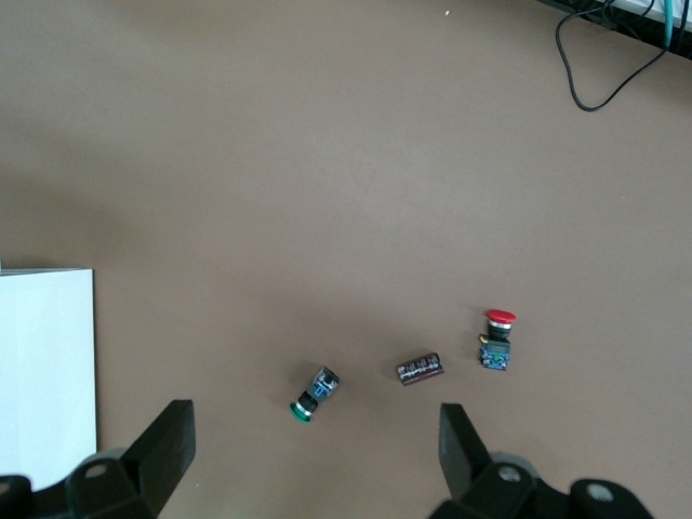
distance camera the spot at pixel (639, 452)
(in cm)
about 59.3 cm
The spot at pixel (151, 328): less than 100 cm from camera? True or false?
true
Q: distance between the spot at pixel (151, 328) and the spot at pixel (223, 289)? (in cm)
about 13.3 cm
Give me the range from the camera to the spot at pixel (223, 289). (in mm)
about 633 mm
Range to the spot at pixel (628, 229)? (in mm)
about 573 mm
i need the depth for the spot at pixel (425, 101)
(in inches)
about 23.1 in
